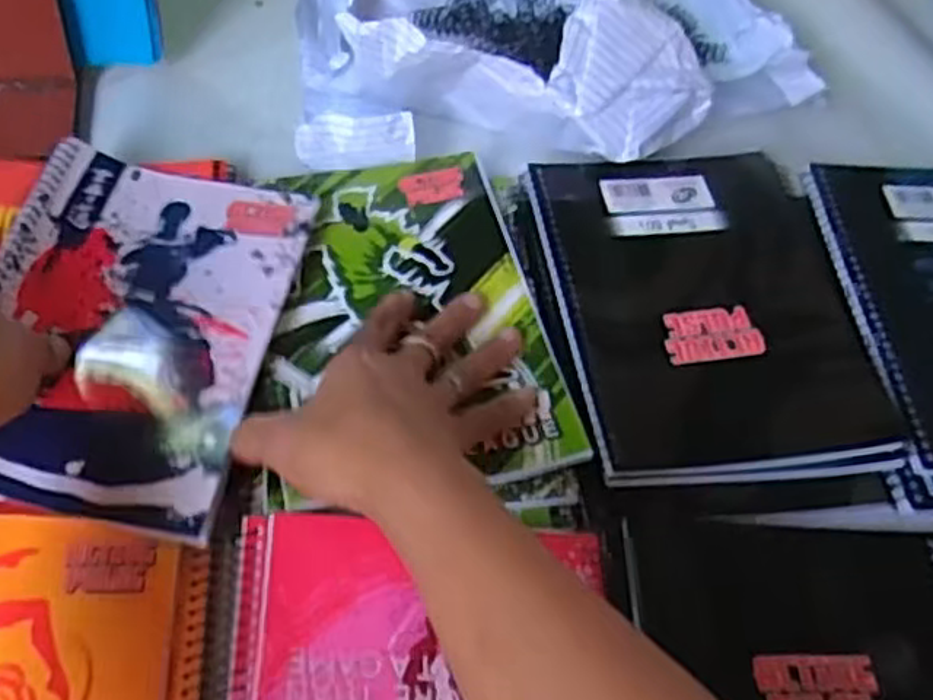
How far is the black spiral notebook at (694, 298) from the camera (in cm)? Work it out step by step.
Edge pixels: (529, 168), (902, 461)
Actual size ≈ 25.5 cm
Apparent size = √((902 − 529)² + (461 − 168)²) = 474 px
Focal length ≈ 940 px
Distance from the camera = focal length × actual size ÷ apparent size = 940 × 25.5 ÷ 474 = 50.6 cm
